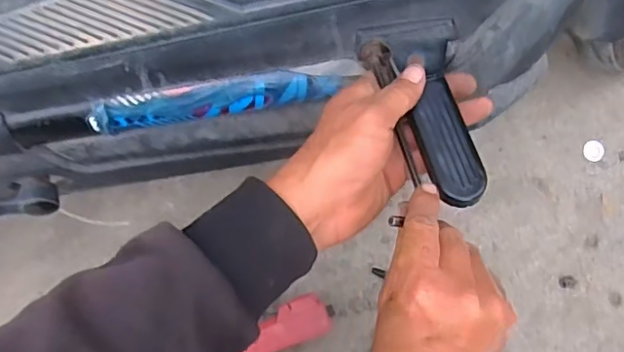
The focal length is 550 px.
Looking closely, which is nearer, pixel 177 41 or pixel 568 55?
pixel 177 41

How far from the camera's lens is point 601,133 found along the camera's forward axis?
694 mm

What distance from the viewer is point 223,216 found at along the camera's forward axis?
1.074 feet

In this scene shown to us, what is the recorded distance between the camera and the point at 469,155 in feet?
1.157

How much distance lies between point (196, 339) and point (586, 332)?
54.2 centimetres

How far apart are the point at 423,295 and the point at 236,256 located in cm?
11.0

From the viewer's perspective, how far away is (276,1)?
386 millimetres

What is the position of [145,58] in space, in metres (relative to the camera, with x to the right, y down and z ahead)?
(-0.102, -0.073, 0.380)

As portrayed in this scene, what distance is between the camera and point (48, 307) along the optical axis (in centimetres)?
28.2

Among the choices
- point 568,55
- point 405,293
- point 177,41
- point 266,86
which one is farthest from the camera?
point 568,55

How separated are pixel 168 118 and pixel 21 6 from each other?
109 millimetres

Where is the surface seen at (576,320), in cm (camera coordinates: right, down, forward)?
(33.5, 18.2, 63.7)

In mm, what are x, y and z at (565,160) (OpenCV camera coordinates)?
(338, -21, 690)

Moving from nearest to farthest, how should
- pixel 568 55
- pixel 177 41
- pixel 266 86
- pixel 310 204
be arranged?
pixel 310 204 < pixel 177 41 < pixel 266 86 < pixel 568 55

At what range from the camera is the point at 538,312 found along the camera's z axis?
64.4cm

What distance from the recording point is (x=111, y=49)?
378mm

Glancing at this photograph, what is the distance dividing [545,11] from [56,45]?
33.7cm

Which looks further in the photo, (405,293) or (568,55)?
(568,55)

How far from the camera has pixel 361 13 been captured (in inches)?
15.31

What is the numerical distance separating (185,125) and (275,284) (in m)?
0.166

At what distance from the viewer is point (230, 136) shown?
0.457m

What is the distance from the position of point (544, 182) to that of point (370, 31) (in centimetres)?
40.3
